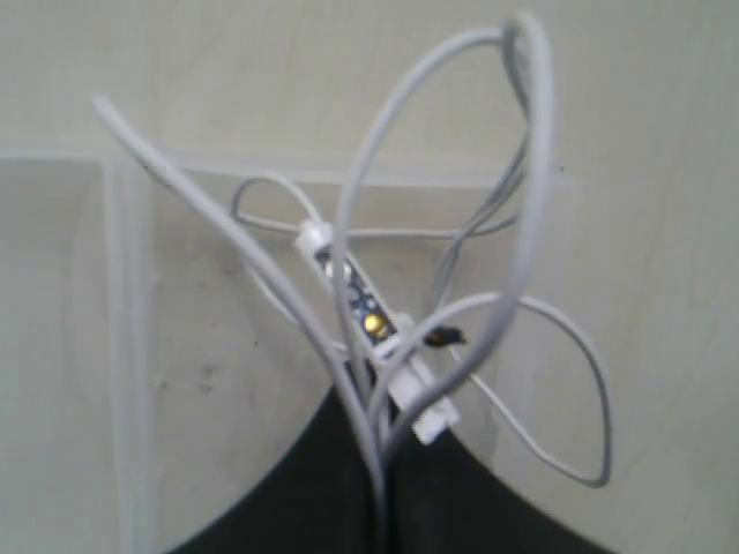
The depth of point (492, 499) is 69 millimetres.
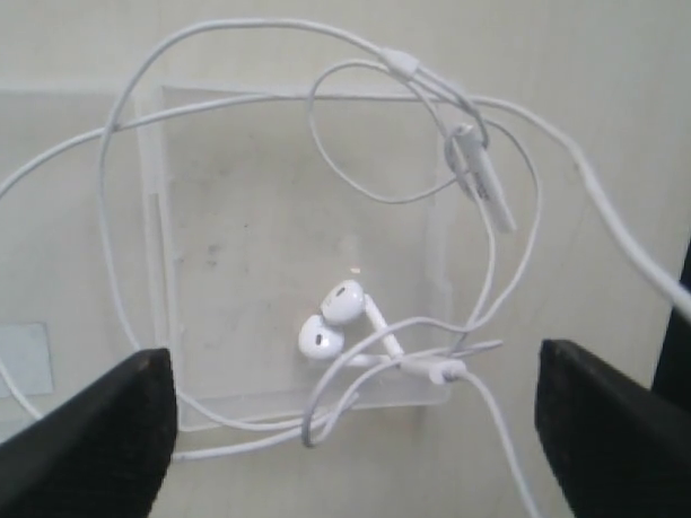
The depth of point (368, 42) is 175 millimetres.
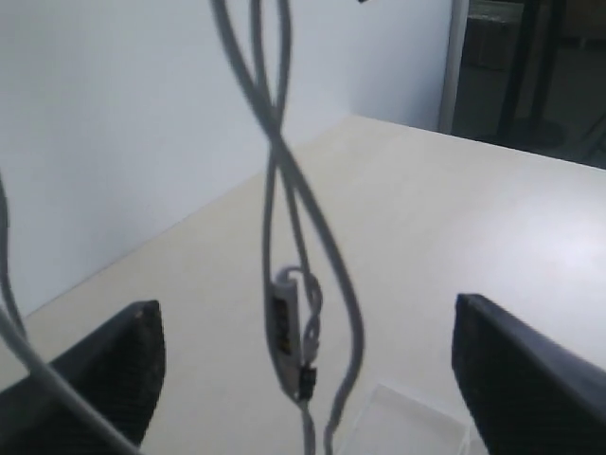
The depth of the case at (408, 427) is 435 millimetres.
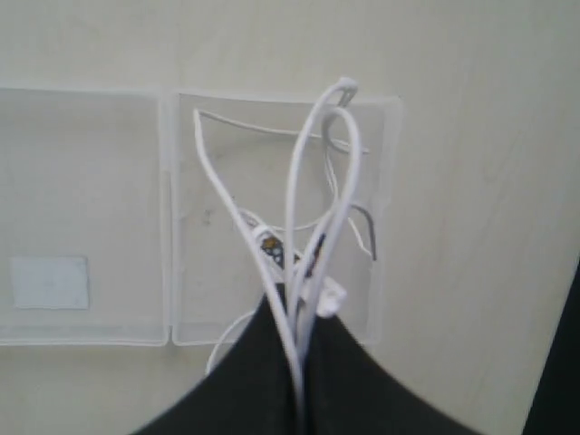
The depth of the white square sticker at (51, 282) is 198 millimetres.
